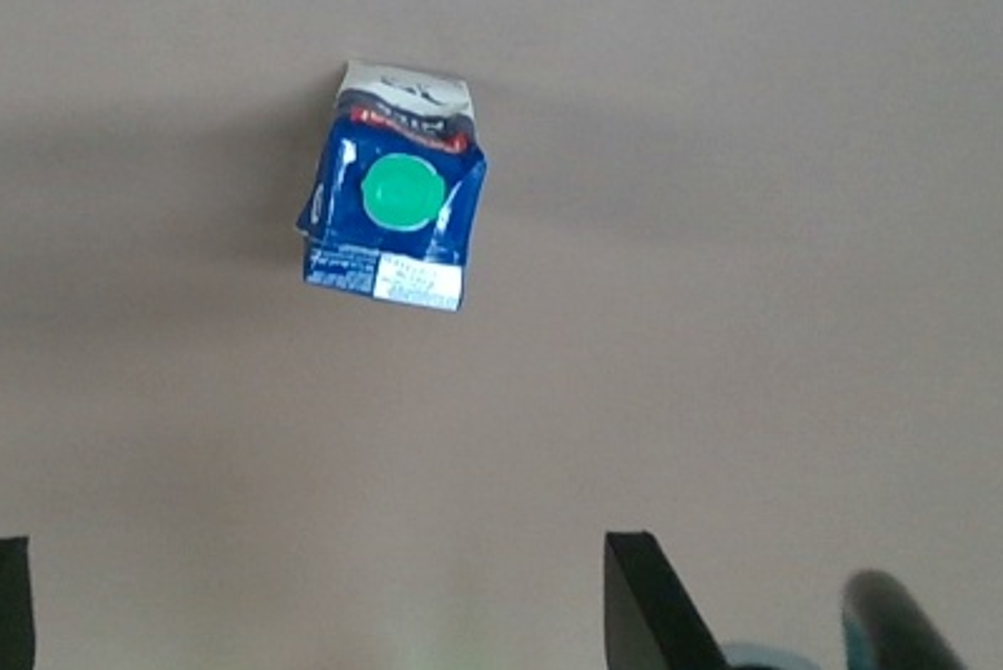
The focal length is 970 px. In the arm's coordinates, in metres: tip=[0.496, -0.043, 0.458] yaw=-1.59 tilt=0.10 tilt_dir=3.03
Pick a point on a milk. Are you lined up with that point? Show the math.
Milk: pixel (392, 219)
Going straight down, the gripper lands at: (356, 206)
Error right in the picture: about 0.015 m
Error up in the picture: about -0.005 m
Picture right, in the arm's axes = (cos(yaw), sin(yaw)) = (cos(-1.59), sin(-1.59)) = (-0.019, -1.000)
Picture up, in the arm's axes = (-sin(yaw), cos(yaw)) = (1.000, -0.019)
Move = error right * picture right + error up * picture up = 0.015 * (-0.019, -1.000) + (-0.005) * (1.000, -0.019) = (-0.005, -0.015) m
New position = tip + move = (0.496, -0.043) + (-0.005, -0.015) = (0.491, -0.058) m
Distance to move = sqrt((-0.005)^2 + (-0.015)^2) = 0.016 m
Lined up (within 0.02 m)? 0.016 < 0.02, so yes
